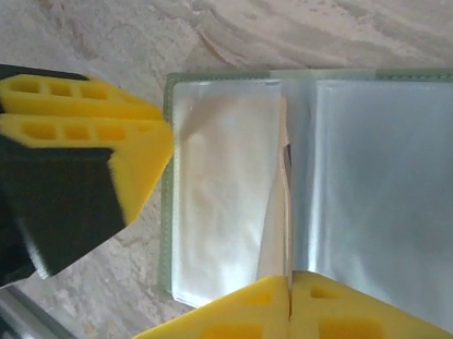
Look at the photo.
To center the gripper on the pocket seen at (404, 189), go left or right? Right.
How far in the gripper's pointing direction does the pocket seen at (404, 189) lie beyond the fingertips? 5.0 centimetres.
